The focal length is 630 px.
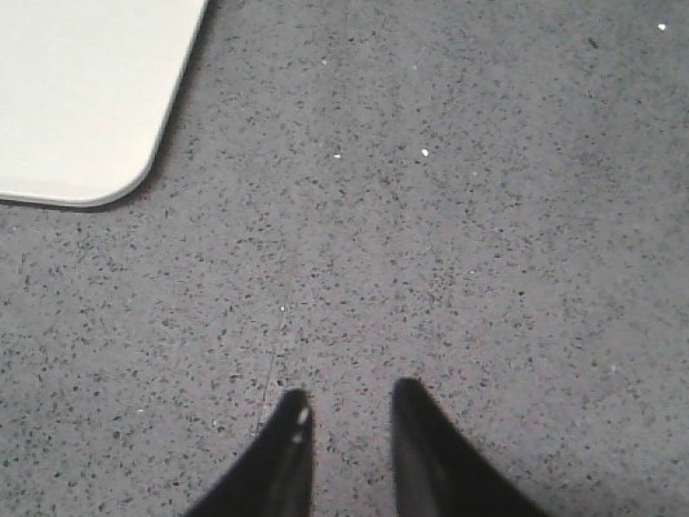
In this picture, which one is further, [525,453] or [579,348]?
[579,348]

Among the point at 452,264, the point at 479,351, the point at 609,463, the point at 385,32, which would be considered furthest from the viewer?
the point at 385,32

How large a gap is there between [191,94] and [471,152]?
0.583 feet

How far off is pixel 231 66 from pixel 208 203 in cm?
11.1

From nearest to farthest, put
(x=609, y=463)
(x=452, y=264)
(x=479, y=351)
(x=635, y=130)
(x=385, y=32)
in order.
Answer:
1. (x=609, y=463)
2. (x=479, y=351)
3. (x=452, y=264)
4. (x=635, y=130)
5. (x=385, y=32)

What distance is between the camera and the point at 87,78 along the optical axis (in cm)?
40.7

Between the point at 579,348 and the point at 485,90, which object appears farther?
the point at 485,90

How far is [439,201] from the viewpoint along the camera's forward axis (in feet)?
1.174

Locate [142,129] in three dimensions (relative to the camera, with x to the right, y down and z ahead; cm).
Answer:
(-12.1, -7.7, 38.3)

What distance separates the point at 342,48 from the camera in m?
0.425

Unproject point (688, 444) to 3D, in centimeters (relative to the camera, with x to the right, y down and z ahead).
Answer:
(15.4, 8.3, 28.7)

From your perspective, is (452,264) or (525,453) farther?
(452,264)

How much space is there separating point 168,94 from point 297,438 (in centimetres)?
33.1

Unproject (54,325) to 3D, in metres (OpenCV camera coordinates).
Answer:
(-0.143, 0.033, 0.316)

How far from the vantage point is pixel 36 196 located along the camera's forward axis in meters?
0.344

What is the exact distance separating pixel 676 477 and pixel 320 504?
0.511ft

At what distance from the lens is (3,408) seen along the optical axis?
0.294 m

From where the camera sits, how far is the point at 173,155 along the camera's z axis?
37.4 cm

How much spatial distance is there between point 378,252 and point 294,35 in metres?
0.181

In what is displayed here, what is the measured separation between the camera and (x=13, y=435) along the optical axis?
0.287 meters

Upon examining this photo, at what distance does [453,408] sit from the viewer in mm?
295

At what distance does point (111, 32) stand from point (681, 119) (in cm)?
37.0

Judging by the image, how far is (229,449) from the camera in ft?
0.932
